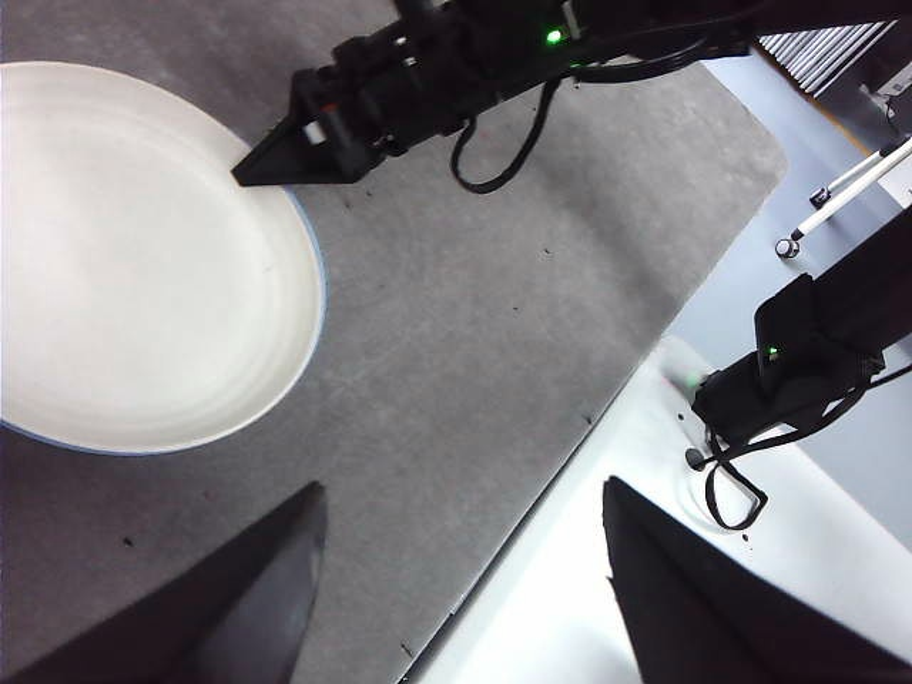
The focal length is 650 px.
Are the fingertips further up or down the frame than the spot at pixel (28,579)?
Up
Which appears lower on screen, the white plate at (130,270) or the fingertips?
The fingertips
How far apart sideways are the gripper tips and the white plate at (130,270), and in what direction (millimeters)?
Left: 172 millimetres
